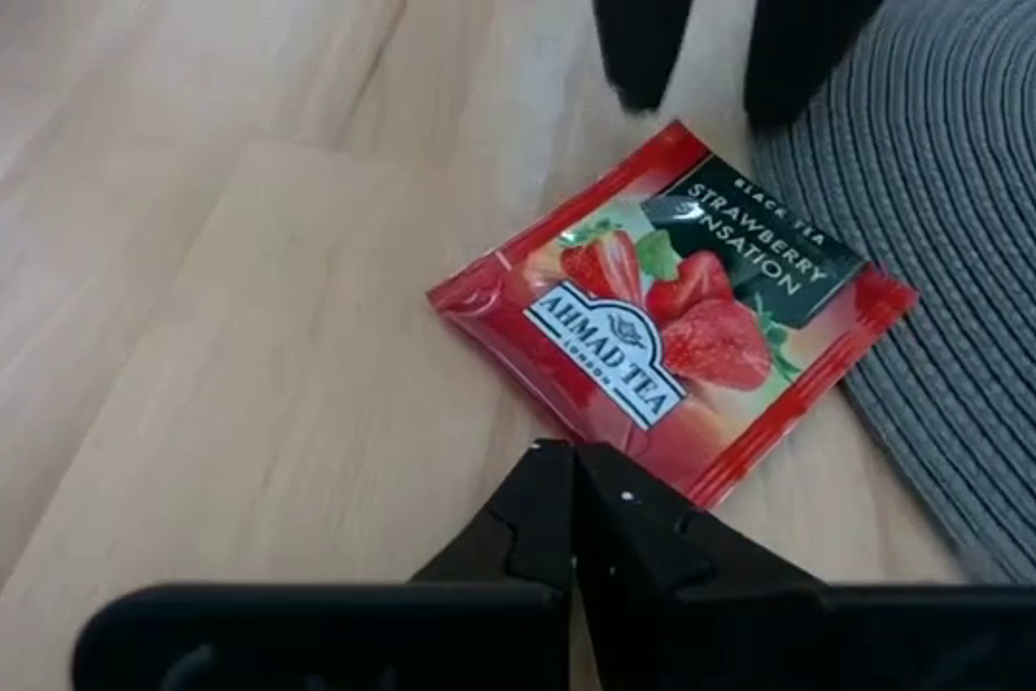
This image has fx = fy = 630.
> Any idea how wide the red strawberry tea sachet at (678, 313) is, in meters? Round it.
0.06 m
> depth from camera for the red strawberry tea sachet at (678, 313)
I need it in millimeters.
114 mm
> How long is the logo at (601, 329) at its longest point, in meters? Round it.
0.03 m
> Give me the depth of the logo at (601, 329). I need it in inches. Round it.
4 in
